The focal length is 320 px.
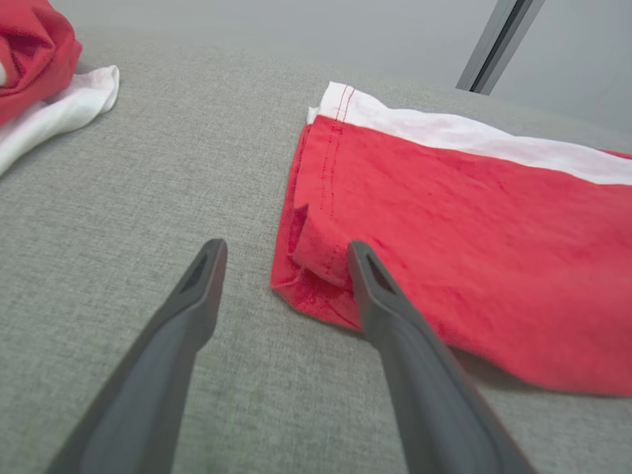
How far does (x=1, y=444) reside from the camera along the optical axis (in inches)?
3.44

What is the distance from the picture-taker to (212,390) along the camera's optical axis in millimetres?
107

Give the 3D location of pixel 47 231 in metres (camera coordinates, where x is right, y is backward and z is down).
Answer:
(-0.117, -0.132, -0.002)

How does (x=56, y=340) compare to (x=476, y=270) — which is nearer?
(x=56, y=340)

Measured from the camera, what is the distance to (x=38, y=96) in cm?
16.3

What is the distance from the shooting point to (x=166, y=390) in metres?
0.066

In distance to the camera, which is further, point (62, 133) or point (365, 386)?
point (62, 133)

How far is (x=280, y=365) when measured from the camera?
0.115 meters

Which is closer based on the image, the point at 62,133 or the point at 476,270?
the point at 476,270

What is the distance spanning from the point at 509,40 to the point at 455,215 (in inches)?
22.48

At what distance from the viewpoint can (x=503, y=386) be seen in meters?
0.125

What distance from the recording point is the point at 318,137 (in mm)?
187

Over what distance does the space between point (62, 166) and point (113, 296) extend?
0.089 meters

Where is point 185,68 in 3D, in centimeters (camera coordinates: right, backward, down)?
(-10.7, -25.4, -13.9)

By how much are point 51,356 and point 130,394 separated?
70 millimetres

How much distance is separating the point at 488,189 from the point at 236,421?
171 millimetres

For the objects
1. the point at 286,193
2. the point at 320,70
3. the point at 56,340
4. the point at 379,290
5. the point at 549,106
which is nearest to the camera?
the point at 379,290

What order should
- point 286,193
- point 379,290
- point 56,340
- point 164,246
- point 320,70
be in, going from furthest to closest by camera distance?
1. point 320,70
2. point 286,193
3. point 164,246
4. point 56,340
5. point 379,290

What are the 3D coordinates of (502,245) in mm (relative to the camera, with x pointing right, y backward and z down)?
(90, -159, 4)

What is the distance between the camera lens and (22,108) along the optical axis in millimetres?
155

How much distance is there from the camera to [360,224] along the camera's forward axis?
0.503 ft

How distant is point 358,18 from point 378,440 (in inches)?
24.40

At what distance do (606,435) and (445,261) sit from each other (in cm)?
8.4
